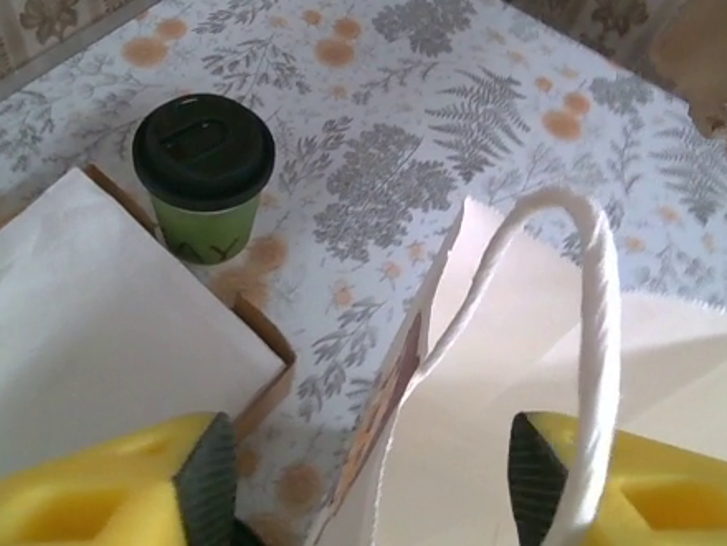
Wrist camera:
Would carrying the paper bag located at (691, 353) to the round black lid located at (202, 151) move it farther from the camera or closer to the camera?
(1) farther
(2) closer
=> 1
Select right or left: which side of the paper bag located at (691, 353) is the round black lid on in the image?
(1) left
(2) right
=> 1
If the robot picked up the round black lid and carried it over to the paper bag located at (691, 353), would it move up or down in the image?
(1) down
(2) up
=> 1
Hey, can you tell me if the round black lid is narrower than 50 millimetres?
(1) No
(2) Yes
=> 1
